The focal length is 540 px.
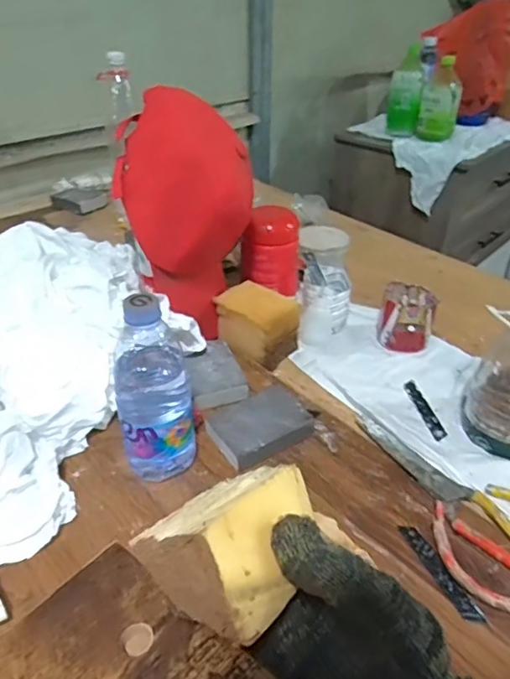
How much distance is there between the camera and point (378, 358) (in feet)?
2.385

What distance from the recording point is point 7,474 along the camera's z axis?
504 mm

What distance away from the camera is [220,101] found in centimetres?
139.9

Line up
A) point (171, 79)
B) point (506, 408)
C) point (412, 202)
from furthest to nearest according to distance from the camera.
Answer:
1. point (412, 202)
2. point (171, 79)
3. point (506, 408)

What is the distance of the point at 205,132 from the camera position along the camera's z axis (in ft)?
1.818

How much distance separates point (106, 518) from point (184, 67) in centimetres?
112.8

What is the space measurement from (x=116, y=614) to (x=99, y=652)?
1.9 cm

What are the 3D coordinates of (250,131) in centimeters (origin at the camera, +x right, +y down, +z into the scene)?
(-1.3, -56.7, 148.0)

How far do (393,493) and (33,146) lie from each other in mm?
1063

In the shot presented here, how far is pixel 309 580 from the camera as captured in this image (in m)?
0.236

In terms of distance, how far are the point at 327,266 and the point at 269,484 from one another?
1.807 ft

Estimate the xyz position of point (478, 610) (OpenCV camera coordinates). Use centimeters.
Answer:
(18.2, 22.1, 44.4)

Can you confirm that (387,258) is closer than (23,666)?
No

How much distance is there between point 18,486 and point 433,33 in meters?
1.543

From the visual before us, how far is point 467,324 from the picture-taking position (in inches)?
31.22

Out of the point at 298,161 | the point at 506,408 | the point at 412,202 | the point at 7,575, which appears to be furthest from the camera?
the point at 298,161

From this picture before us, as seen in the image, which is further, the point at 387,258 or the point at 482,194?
the point at 482,194

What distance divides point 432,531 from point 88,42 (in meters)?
1.191

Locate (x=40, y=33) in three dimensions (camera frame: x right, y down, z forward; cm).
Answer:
(-45.0, -64.3, 114.1)

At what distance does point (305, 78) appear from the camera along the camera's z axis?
1.591 m

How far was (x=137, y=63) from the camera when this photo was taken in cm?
124.0

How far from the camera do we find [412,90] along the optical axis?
1.394 metres

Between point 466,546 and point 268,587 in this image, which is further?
point 466,546
